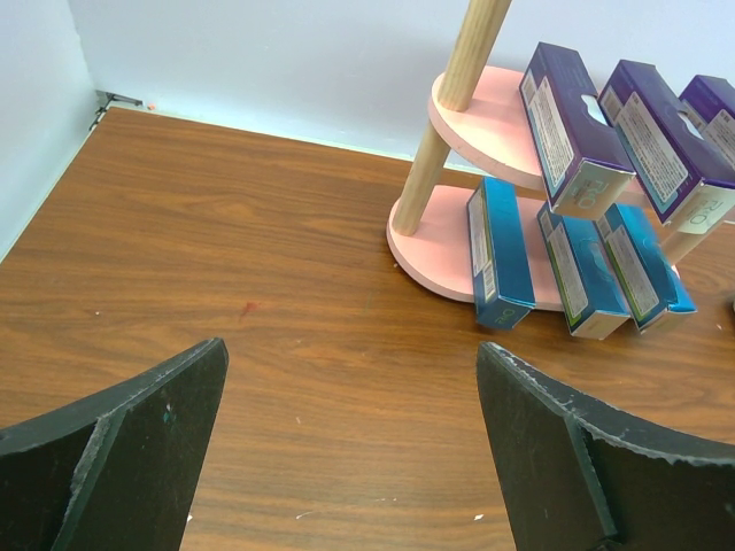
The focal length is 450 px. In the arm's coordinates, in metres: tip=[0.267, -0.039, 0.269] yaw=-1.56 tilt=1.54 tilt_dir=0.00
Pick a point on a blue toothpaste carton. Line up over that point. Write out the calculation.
Blue toothpaste carton: at (501, 274)
Going straight down, the gripper lands at: (295, 521)
Offset right in the image ≈ 0.176 m
Offset up in the image ≈ 0.212 m
Image right, in the arm's axes = (cos(yaw), sin(yaw)) = (cos(-1.56), sin(-1.56)) = (0.011, -1.000)
Image up, in the arm's axes = (-sin(yaw), cos(yaw)) = (1.000, 0.011)
Move = offset right × image right + offset up × image up = 0.176 × (0.011, -1.000) + 0.212 × (1.000, 0.011) = (0.214, -0.174) m
Target = tip + move = (0.267, -0.039) + (0.214, -0.174) = (0.481, -0.213) m
Distance to move = √(0.214² + (-0.174)²) = 0.276 m
Lined up before moving (within 0.02 m)? 0.276 ≥ 0.02, so no
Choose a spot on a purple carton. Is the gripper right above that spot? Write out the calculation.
Purple carton: at (687, 178)
Going straight down, the gripper lands at: (295, 521)
Offset right in the image ≈ 0.253 m
Offset up in the image ≈ 0.192 m
Image right, in the arm's axes = (cos(yaw), sin(yaw)) = (cos(-1.56), sin(-1.56)) = (0.011, -1.000)
Image up, in the arm's axes = (-sin(yaw), cos(yaw)) = (1.000, 0.011)
Move = offset right × image right + offset up × image up = 0.253 × (0.011, -1.000) + 0.192 × (1.000, 0.011) = (0.195, -0.251) m
Target = tip + move = (0.267, -0.039) + (0.195, -0.251) = (0.462, -0.290) m
Distance to move = √(0.195² + (-0.251)²) = 0.318 m
Lined up (within 0.02 m)? 0.318 ≥ 0.02, so no
